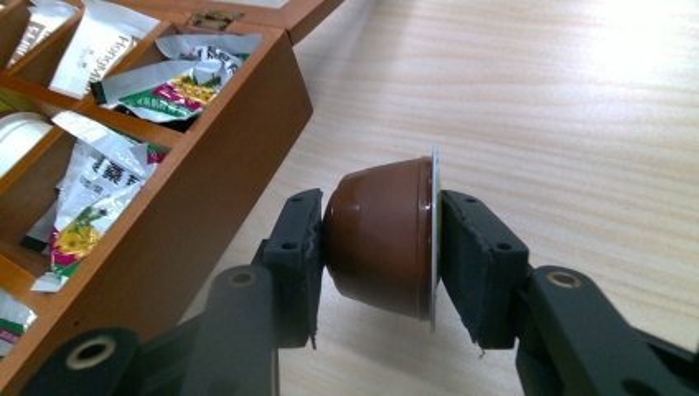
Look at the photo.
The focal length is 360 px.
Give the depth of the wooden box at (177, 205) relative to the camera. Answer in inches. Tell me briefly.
It's 5.1 inches away.

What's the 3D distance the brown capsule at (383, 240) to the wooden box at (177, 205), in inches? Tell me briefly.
That's roughly 3.2 inches.

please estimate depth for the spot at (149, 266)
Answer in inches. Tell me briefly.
The camera is 4.9 inches from the spot at (149, 266).

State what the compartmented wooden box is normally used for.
Storing and sorting small items.

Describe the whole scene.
A brown capsule with a pale, flat rim is pinched between two black gripper fingers over a light wood-grain surface. To the left, an open brown wooden box has compartments holding white and silver packets, some with green, pink and yellow printing. A round white item is partly visible in the box at the left edge.

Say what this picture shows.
A black two-fingered gripper holds a brown capsule above a light wood-grain surface, next to a wooden box of small packets.

